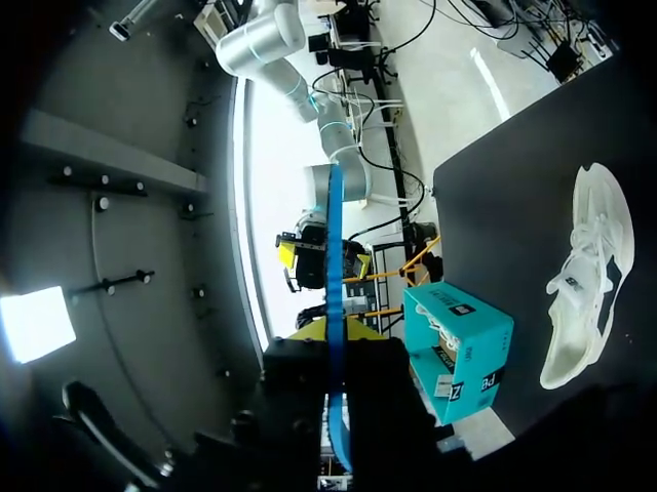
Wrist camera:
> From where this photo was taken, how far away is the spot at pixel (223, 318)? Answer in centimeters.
315
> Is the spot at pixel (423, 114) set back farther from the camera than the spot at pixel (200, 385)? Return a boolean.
false
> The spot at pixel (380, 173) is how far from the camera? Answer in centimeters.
319
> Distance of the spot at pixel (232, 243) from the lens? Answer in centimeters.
297
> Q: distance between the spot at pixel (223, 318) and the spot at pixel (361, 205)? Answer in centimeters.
289
